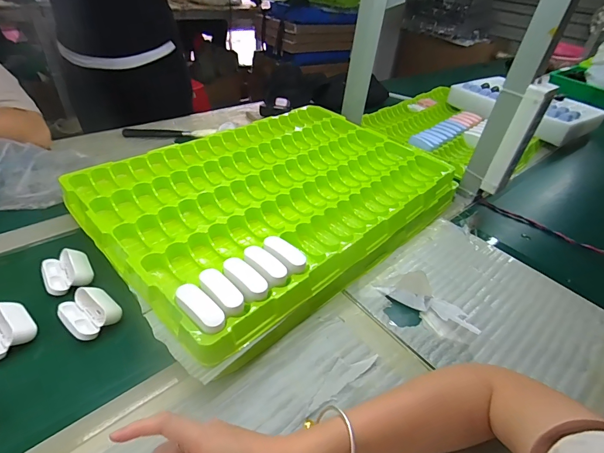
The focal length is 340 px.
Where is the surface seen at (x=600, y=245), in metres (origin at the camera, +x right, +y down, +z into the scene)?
(1.304, 0.081, 1.479)

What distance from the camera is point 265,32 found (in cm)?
236.4

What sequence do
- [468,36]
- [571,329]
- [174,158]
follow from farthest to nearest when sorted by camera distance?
[468,36] > [174,158] > [571,329]

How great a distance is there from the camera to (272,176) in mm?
614

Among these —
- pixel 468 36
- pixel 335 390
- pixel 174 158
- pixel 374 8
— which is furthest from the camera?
pixel 468 36

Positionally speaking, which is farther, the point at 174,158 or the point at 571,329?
the point at 174,158

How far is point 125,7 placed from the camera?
3.112 feet

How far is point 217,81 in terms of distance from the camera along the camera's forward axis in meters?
2.262

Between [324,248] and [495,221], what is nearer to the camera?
[324,248]

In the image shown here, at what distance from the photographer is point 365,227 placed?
1.660 ft

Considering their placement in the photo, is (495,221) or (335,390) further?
(495,221)

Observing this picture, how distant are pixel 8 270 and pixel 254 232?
1.200ft

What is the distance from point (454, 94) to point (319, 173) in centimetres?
75.6

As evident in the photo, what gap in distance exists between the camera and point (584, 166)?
1.242 metres

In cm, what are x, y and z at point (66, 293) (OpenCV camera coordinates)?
(-30.5, 8.7, 43.9)

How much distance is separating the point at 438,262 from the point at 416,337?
6.16 inches

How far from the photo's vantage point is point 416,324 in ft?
1.470

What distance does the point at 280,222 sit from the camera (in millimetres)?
518

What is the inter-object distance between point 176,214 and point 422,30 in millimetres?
2514

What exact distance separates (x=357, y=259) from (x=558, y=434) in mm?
279

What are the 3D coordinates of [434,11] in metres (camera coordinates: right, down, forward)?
(0.879, -1.435, 2.257)

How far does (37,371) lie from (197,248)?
0.715ft

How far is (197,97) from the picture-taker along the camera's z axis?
2010mm
